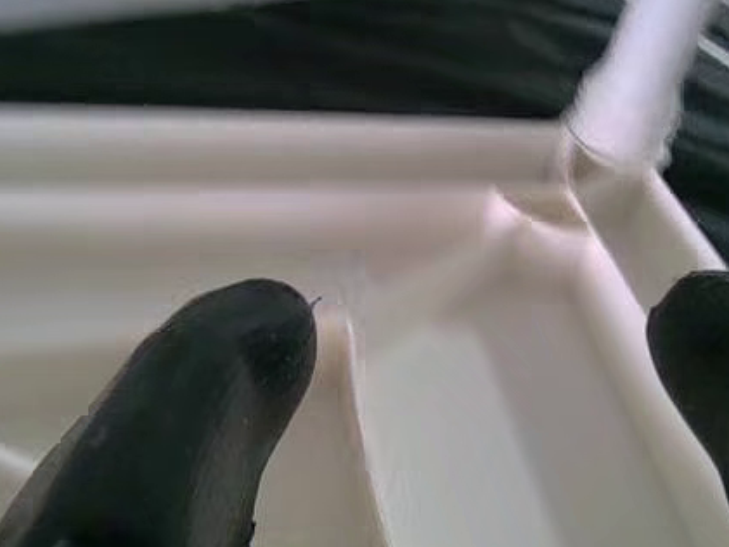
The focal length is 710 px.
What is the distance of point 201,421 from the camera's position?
0.068m

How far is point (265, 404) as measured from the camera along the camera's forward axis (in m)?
0.085

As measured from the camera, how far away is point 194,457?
0.065 metres

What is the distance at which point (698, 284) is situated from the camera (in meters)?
0.087

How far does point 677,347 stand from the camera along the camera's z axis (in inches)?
3.54

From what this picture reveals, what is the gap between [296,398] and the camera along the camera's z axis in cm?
9.8

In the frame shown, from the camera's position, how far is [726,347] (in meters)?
0.078
